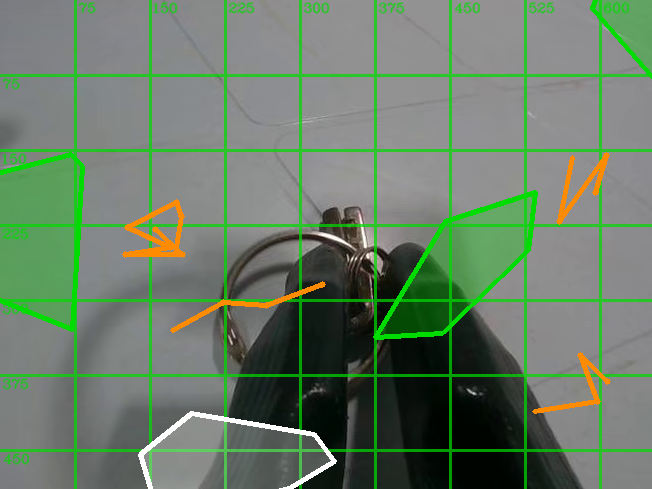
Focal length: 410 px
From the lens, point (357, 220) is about 121 mm away.
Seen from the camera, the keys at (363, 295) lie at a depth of 113 mm.
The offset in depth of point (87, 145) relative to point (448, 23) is -81 mm.
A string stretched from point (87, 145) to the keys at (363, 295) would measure 97 mm.
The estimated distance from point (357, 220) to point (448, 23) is 147 mm.
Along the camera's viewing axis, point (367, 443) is 89 mm out.
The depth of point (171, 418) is 85 mm.
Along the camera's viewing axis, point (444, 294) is 75 mm out.
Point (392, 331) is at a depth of 92 mm.
